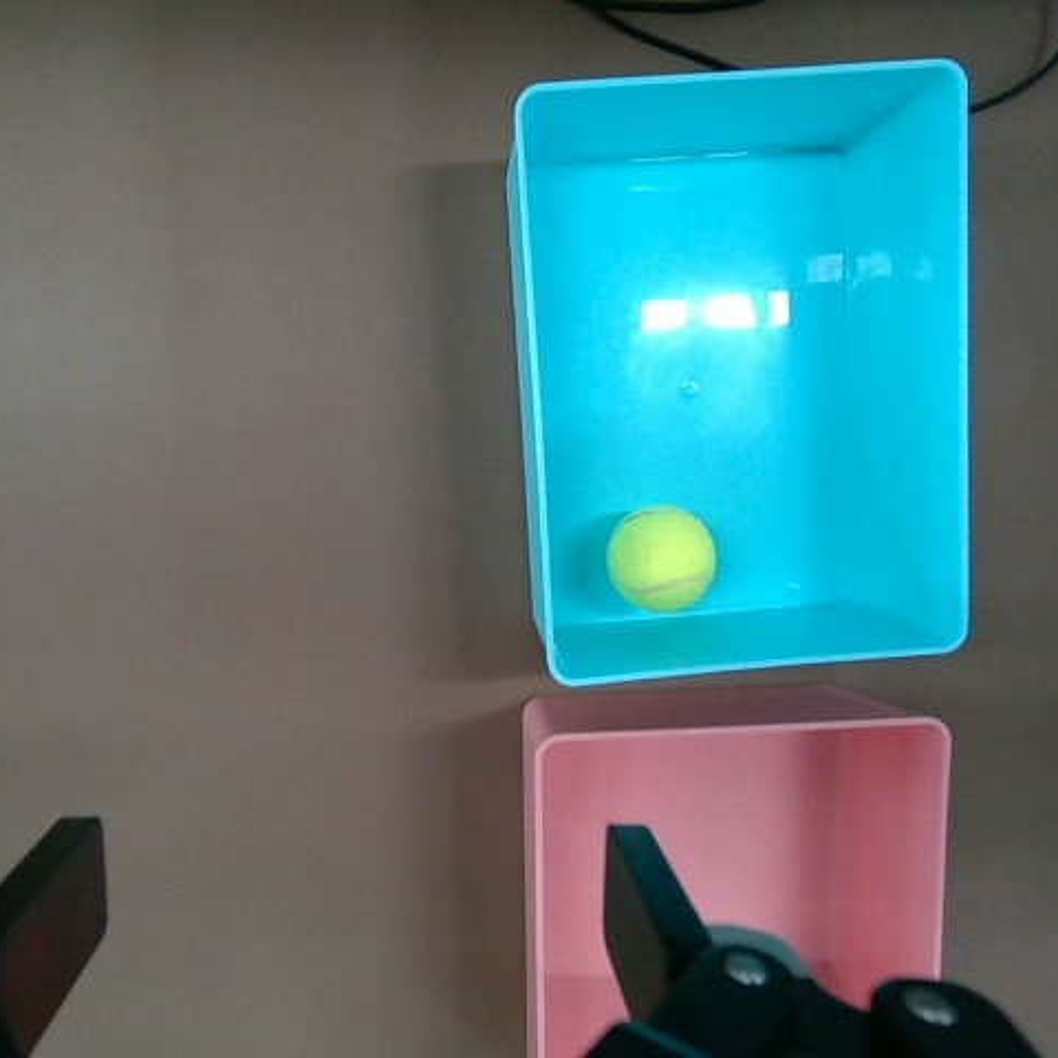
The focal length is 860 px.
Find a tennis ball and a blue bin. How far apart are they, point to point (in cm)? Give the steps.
Tennis ball: pixel (660, 545), depth ≈ 51.4 cm
Blue bin: pixel (737, 243), depth ≈ 55.1 cm
Offset in the image plane ≈ 20.5 cm
Depth offset = 55.1 - 51.4 = 3.7 cm
Distance = √(offset in the image plane² + depth offset²) = √(20.5² + 3.7²) = 20.8 cm
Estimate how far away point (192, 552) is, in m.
0.556
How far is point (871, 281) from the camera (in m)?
0.533
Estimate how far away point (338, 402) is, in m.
0.551
